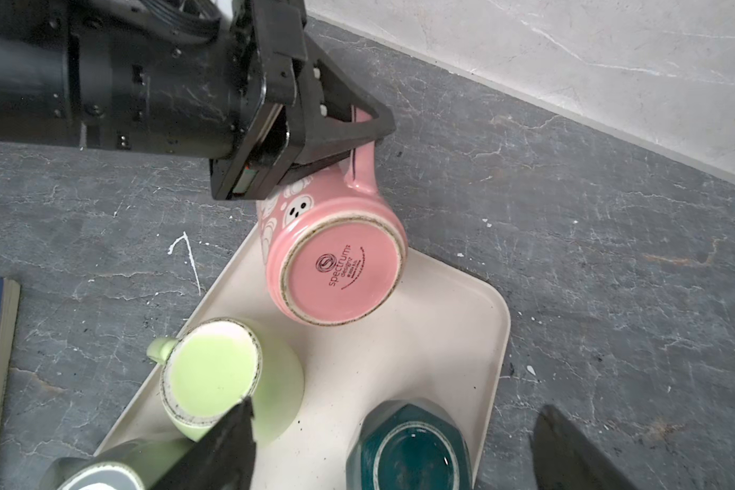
Query: The tipped pink mug at <336, 253> closer than 2 in to the fingertips? Reply YES or NO.
Result: NO
